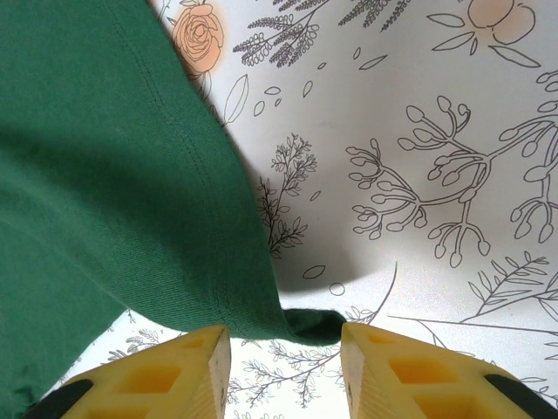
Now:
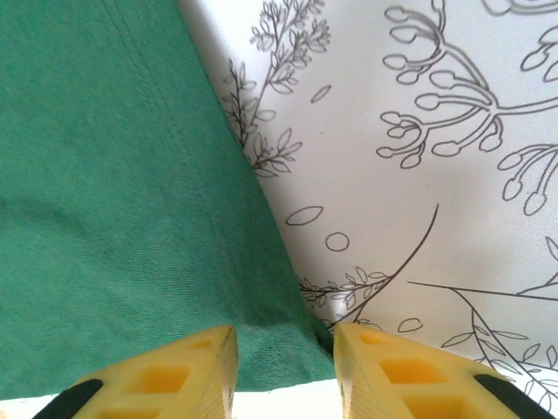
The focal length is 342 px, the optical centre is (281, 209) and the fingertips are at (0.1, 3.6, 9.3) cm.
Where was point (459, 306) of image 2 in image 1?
[424, 333]
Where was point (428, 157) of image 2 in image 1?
[385, 232]
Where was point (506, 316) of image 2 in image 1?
[456, 339]
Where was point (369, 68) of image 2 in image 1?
[341, 180]
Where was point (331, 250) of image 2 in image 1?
[334, 295]
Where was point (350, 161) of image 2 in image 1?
[338, 235]
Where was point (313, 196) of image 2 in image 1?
[318, 259]
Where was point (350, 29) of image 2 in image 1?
[327, 159]
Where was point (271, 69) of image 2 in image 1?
[285, 182]
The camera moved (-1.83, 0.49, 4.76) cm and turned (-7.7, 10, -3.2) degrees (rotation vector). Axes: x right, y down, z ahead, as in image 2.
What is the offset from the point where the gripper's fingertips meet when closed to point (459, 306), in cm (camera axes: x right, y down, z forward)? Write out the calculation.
Same point in image 1: (424, 333)
Lens distortion: small
Corrected for the turn = (424, 333) rotated by (7.7, -10, 3.2) degrees = (349, 284)
Disparity in x = 349 − 459 = -110 px
Pixels from centre = 349 − 281 = 68 px
Depth = (focal length × move right − pixels from centre × move ahead) / disparity = (342 × (-1.83) − 68 × 4.76) / (-110) = (-625.86 − 323.68) / (-110) = -949.54 / (-110) = 8.6 cm
Right of the camera = (x − centre x) × depth / focal length = (459 − 281) × 8.6 / 342 = 4.5 cm
Down from the camera = (y − centre y) × depth / focal length = (306 − 209) × 8.6 / 342 = 2.4 cm
Offset = (right, down, depth) − fingertips = (4.5, 2.4, 8.6) − (0.1, 3.6, 9.3) = (4.4, -1.2, -0.7) cm
Would closing now pinch that exact spot? maybe
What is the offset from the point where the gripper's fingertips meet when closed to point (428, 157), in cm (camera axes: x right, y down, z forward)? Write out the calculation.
Same point in image 1: (385, 232)
Lens distortion: small
Corrected for the turn = (385, 232) rotated by (7.7, -10, 3.2) degrees = (322, 190)
Disparity in x = 322 − 428 = -106 px
Pixels from centre = 322 − 281 = 41 px
Depth = (focal length × move right − pixels from centre × move ahead) / disparity = (342 × (-1.83) − 41 × 4.76) / (-106) = (-625.86 − 195.16) / (-106) = -821.02 / (-106) = 7.7 cm
Right of the camera = (x − centre x) × depth / focal length = (428 − 281) × 7.7 / 342 = 3.3 cm
Down from the camera = (y − centre y) × depth / focal length = (157 − 209) × 7.7 / 342 = -1.2 cm
Offset = (right, down, depth) − fingertips = (3.3, -1.2, 7.7) − (0.1, 3.6, 9.3) = (3.2, -4.8, -1.6) cm
Would closing now pinch that exact spot? no
